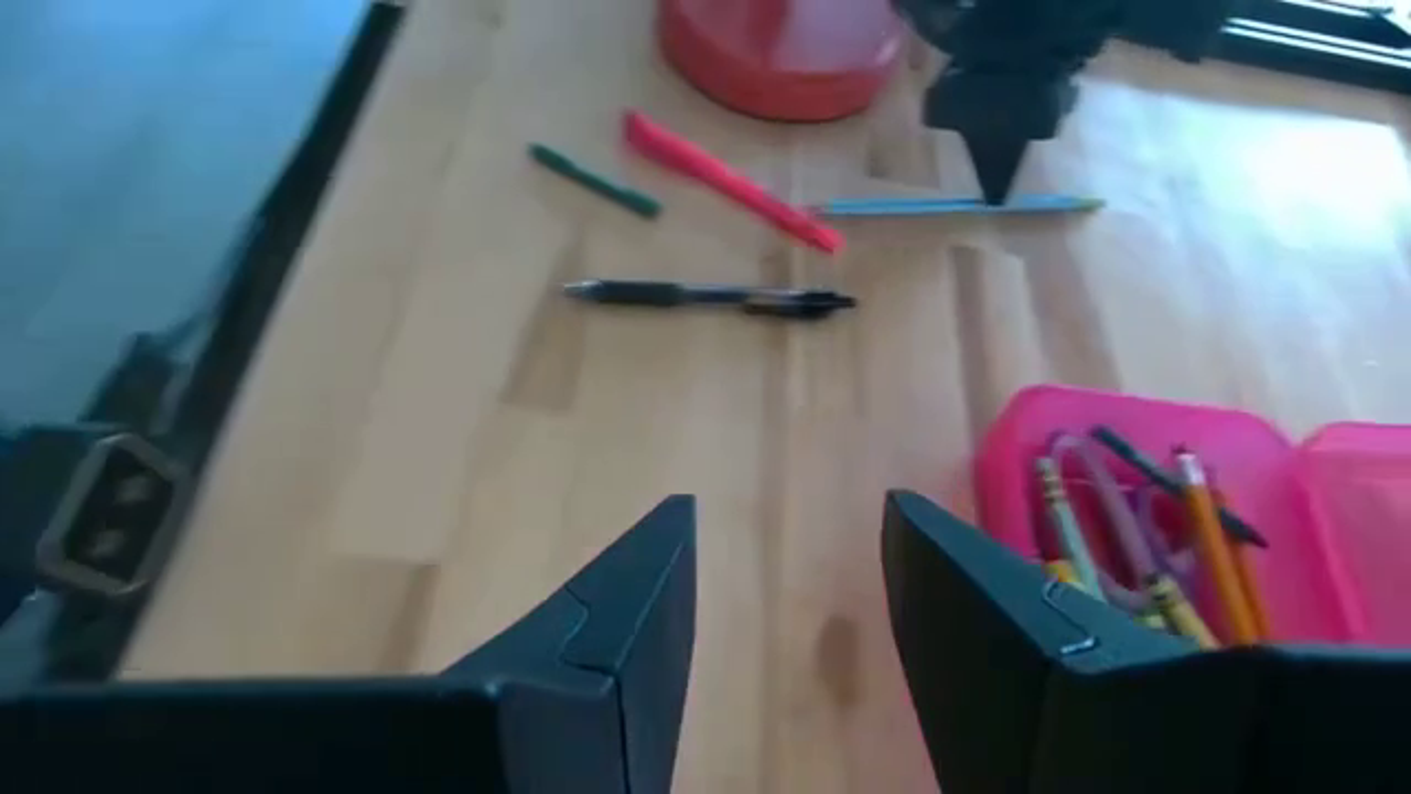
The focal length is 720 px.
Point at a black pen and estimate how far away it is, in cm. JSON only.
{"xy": [805, 305], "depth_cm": 34.4}
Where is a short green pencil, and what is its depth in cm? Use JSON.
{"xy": [620, 195], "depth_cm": 35.8}
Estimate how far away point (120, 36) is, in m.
0.356
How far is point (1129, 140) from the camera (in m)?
0.457
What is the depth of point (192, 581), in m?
0.250
